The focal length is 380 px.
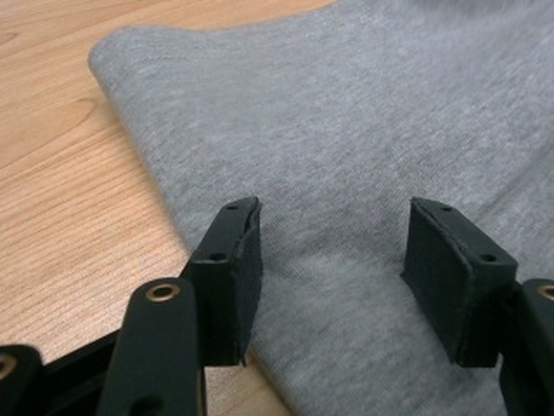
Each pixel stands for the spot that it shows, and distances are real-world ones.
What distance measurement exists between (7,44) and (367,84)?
161 millimetres

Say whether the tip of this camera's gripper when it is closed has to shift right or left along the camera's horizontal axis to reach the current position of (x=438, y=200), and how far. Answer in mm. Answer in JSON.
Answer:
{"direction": "right", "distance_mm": 28}

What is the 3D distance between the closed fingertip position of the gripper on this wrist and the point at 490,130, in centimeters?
6.1

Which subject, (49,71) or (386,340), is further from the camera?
(49,71)

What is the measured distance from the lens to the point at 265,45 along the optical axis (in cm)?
14.6

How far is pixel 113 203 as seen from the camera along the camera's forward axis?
4.97 inches

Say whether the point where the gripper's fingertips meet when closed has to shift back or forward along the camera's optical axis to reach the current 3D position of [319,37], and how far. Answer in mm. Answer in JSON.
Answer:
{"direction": "forward", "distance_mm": 39}

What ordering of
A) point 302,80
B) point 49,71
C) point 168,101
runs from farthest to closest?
point 49,71 > point 302,80 > point 168,101

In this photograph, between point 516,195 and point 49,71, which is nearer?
point 516,195

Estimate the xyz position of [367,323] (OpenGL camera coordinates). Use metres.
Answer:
(0.021, -0.026, -0.085)

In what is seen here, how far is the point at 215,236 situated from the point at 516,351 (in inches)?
2.33

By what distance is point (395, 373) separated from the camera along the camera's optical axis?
79 mm

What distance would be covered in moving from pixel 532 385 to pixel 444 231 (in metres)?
0.031

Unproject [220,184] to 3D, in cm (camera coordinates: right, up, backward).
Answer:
(-1.5, 0.6, -10.2)

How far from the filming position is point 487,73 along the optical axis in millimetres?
136

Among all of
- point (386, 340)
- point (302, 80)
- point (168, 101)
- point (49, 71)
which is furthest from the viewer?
point (49, 71)

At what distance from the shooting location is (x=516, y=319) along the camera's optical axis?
0.062 metres

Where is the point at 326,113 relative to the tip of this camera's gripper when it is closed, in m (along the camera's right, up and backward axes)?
(0.000, 0.039, -0.010)

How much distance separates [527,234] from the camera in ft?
0.302

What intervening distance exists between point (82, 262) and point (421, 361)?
0.322 ft

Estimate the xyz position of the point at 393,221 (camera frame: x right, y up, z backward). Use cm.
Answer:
(3.1, -0.3, -9.8)

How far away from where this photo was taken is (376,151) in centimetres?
11.1

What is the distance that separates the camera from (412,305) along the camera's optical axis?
0.088 meters

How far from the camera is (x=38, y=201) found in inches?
5.05

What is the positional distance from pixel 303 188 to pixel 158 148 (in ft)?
0.137

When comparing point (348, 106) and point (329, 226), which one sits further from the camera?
point (348, 106)

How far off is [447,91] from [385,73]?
0.023m
